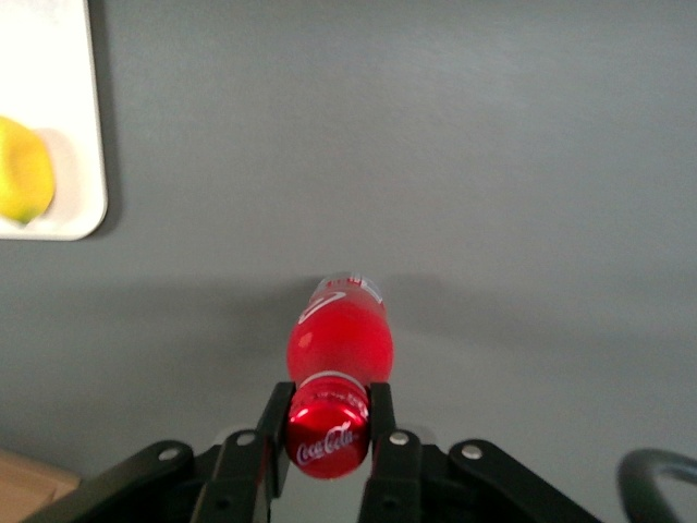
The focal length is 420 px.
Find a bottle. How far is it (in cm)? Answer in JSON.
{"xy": [340, 343], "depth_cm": 16.3}
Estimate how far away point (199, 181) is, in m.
0.358
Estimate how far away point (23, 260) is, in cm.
37.6
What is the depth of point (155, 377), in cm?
40.0
